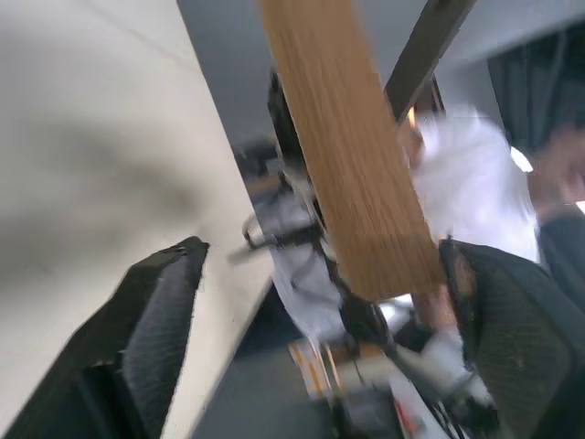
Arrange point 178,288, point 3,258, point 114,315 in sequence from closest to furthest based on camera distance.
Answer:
point 114,315, point 178,288, point 3,258

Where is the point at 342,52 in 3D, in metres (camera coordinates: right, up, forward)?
(0.015, 0.052, 0.110)

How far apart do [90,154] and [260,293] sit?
35.3cm

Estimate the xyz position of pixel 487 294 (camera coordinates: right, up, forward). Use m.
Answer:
(0.042, -0.016, 0.076)

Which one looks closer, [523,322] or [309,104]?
[523,322]

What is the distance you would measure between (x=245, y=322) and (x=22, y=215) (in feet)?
0.976

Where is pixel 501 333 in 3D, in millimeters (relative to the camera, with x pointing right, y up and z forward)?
(42, -23, 72)

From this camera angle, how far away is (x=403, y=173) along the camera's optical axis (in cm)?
10.3

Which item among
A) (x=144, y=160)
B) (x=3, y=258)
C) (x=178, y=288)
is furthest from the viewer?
(x=144, y=160)

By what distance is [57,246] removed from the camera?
20.9 centimetres

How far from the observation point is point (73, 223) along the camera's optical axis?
227 millimetres

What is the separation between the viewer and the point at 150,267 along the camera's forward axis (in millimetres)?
77

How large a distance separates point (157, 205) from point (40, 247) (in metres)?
0.144

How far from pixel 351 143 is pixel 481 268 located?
0.164 feet

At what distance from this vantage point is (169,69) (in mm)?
491

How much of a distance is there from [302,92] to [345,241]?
0.048 metres

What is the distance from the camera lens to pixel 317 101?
0.364 ft

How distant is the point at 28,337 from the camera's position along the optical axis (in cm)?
17.6

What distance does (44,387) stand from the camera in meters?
0.057

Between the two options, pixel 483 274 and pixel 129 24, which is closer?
pixel 483 274

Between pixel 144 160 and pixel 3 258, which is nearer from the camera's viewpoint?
pixel 3 258

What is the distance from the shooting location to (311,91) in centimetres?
11.1
